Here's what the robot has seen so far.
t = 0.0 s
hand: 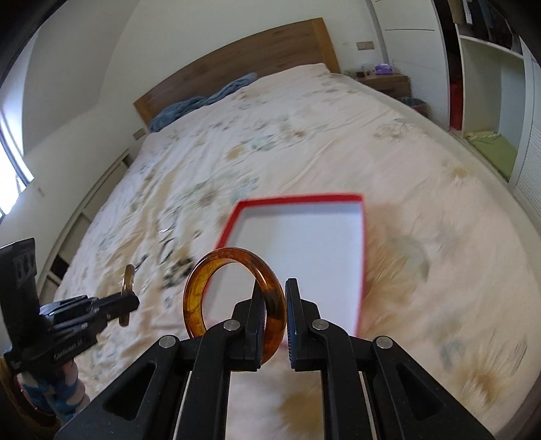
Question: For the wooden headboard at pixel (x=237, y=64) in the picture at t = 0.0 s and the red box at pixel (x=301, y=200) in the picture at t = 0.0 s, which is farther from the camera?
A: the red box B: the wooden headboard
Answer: B

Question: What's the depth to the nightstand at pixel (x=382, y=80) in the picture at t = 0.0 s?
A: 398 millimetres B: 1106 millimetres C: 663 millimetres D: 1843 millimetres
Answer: B

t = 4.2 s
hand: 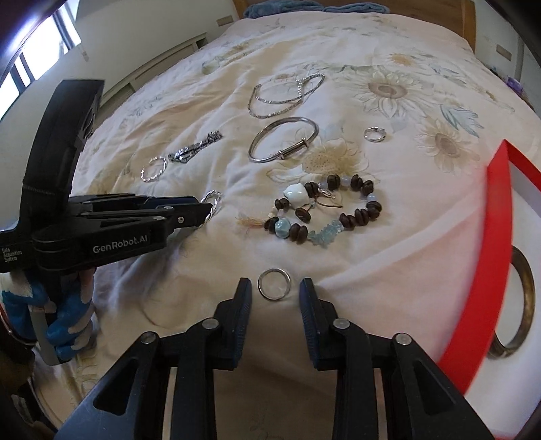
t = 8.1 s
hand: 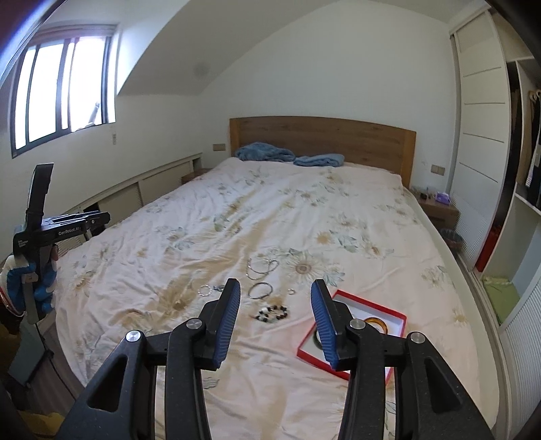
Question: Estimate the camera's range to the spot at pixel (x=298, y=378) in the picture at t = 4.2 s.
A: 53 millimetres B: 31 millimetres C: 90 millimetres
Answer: C

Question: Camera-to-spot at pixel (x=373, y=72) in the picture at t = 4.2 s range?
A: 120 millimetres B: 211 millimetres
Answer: B

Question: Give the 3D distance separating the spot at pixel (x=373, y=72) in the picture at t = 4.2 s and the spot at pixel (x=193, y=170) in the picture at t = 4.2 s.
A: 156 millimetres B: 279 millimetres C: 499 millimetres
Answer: B

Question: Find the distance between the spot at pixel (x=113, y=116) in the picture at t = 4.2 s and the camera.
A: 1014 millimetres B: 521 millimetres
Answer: B

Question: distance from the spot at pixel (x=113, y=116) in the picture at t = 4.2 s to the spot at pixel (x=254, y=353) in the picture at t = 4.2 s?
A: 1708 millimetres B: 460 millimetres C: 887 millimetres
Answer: C

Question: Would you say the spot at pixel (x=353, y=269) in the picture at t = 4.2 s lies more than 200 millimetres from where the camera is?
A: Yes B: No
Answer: B

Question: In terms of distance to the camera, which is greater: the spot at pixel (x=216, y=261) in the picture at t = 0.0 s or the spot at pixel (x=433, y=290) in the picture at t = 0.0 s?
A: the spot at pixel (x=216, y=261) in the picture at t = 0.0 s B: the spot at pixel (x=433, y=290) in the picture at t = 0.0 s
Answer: B

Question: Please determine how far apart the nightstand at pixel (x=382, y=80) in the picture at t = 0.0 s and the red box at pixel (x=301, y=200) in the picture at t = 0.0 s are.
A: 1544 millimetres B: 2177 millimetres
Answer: A

